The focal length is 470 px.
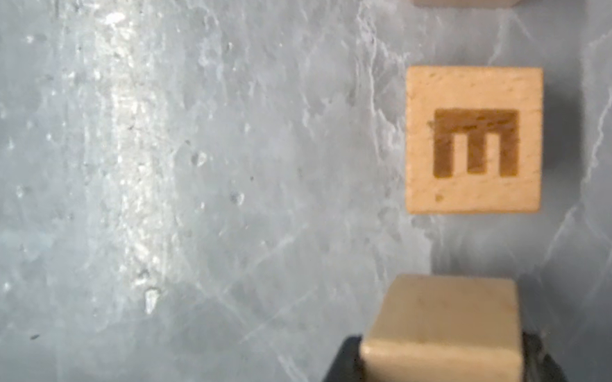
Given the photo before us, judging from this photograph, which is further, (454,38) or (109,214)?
(109,214)

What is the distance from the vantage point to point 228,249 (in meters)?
0.141

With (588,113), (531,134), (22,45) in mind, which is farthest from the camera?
(22,45)

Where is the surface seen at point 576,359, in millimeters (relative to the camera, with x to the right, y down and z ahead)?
(78, 46, 131)

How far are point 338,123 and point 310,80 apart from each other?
0.53 inches

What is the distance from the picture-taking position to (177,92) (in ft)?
0.440

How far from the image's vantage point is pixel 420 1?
11.1 centimetres

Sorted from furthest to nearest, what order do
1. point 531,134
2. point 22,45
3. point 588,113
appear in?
point 22,45
point 588,113
point 531,134

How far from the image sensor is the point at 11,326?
0.506 feet

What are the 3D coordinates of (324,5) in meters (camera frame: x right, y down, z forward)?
(0.005, -0.047, 0.123)

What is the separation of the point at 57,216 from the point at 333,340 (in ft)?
0.260

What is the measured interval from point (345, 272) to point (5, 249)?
0.290 feet

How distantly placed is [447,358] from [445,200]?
30mm

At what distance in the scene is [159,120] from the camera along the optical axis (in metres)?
0.137

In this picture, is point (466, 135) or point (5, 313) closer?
point (466, 135)

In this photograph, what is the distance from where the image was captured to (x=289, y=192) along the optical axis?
0.442 feet

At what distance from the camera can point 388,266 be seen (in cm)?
13.4

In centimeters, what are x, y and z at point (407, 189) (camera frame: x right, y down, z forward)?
(2.2, 0.0, 9.9)

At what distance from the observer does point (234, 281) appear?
0.142 meters

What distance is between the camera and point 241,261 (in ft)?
0.462

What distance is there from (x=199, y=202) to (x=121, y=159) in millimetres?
23

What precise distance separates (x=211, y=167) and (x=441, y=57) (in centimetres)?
6.8
